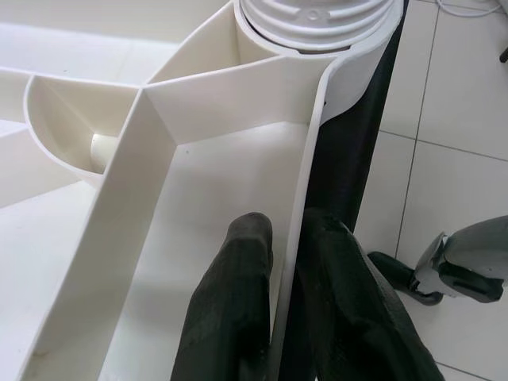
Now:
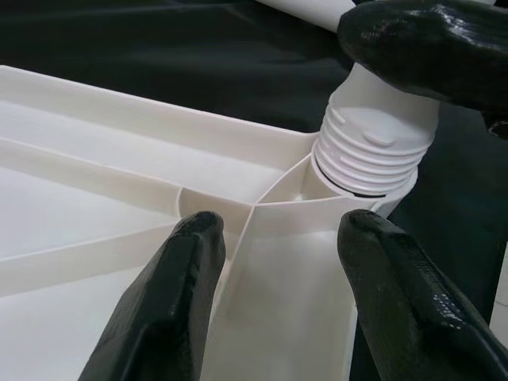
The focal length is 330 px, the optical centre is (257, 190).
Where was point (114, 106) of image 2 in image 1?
out of view
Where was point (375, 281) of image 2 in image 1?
on the gripper
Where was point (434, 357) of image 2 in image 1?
on the gripper
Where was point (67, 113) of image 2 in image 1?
out of view
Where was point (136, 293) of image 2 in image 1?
on the gripper
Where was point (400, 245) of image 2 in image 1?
on the gripper
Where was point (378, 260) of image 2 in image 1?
on the gripper
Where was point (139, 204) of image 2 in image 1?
out of view
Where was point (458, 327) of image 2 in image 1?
on the gripper
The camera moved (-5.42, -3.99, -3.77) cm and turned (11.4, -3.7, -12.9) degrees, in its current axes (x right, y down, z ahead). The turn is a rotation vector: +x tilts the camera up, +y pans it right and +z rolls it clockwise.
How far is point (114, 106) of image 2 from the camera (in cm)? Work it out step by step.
Same point in image 1: out of view, so can't triangulate
Estimated depth: about 23.4 cm
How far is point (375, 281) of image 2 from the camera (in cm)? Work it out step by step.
Same point in image 1: it moves with the camera, so can't triangulate
Estimated depth: about 7.7 cm
